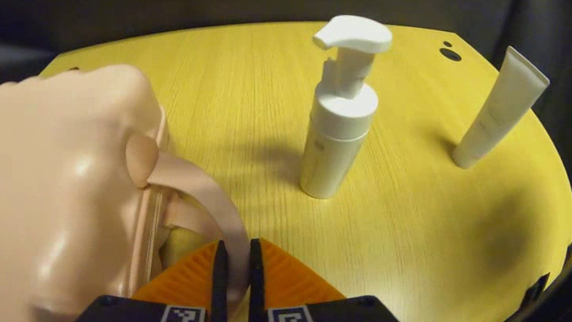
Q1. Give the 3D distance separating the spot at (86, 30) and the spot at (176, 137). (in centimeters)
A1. Roughly 42.3 cm.

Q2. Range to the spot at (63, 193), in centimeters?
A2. Its depth is about 9.7 cm.

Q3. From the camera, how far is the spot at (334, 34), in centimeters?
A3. It's about 10.6 cm away.

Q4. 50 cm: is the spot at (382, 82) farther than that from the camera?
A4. no

